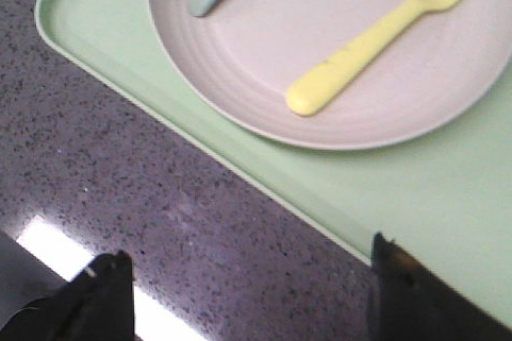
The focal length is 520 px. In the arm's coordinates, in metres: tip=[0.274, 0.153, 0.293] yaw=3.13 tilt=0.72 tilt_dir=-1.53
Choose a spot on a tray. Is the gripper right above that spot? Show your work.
Tray: pixel (479, 197)
Where the gripper would land: (267, 321)
Gap right in the image ≈ 0.121 m
Gap up in the image ≈ 0.064 m
Image right, in the arm's axes = (cos(yaw), sin(yaw)) = (cos(3.13), sin(3.13)) = (-1.000, 0.012)
Image up, in the arm's axes = (-sin(yaw), cos(yaw)) = (-0.012, -1.000)
Move = gap right · image right + gap up · image up = 0.121 · (-1.000, 0.012) + 0.064 · (-0.012, -1.000) = (-0.122, -0.063) m
Target = tip + move = (0.274, 0.153) + (-0.122, -0.063) = (0.152, 0.090) m
Length of the move = √((-0.122)² + (-0.063)²) = 0.137 m
Lined up (within 0.02 m)? 0.137 ≥ 0.02, so no
